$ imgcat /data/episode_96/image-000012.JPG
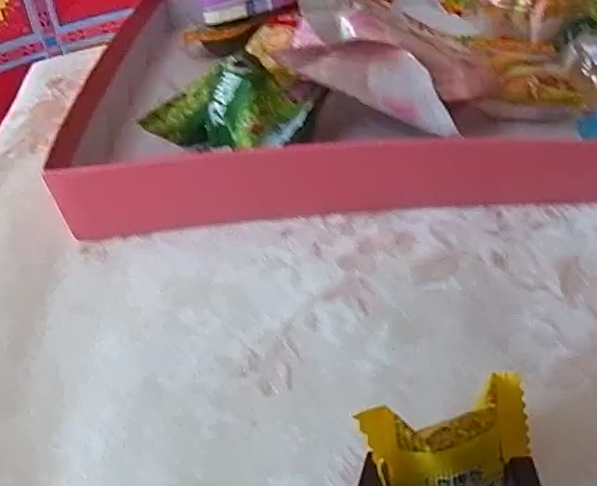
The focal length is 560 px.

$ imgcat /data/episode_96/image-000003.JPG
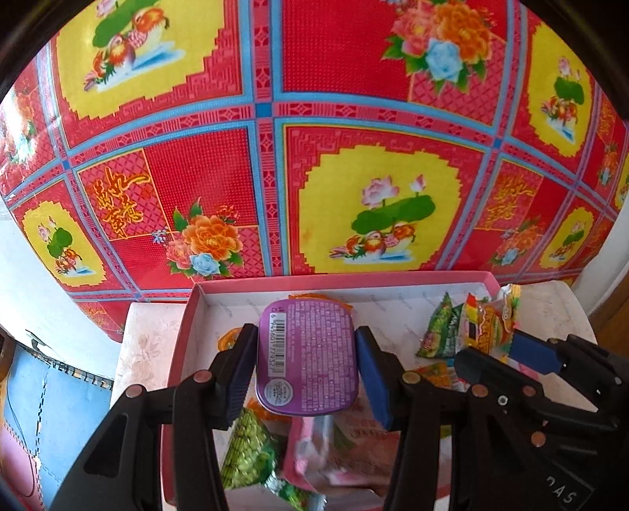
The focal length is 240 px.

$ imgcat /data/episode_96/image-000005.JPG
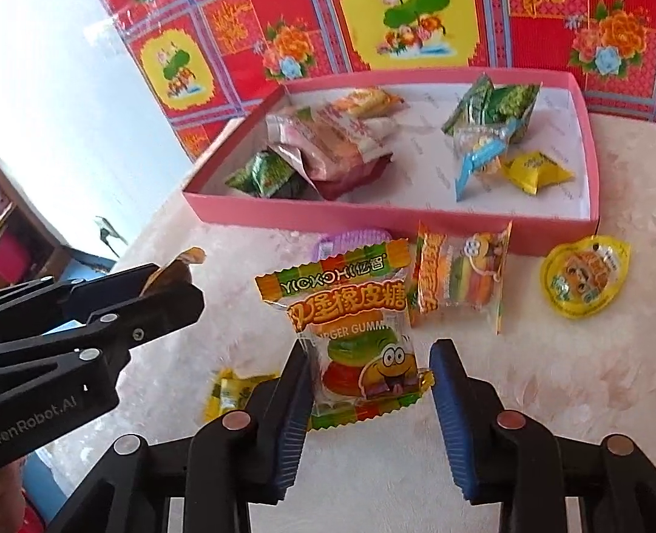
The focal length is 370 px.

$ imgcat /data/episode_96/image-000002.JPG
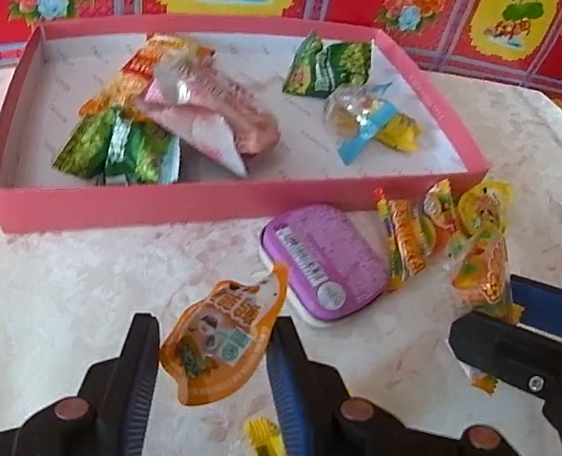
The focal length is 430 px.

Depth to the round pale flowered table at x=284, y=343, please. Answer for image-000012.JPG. Roughly 15.7 centimeters
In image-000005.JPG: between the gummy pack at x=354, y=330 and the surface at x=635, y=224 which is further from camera The surface at x=635, y=224
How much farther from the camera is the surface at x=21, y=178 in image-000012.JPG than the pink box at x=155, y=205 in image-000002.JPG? 3.7 centimeters
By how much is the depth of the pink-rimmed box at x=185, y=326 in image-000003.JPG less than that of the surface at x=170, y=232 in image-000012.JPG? 3.4 centimeters
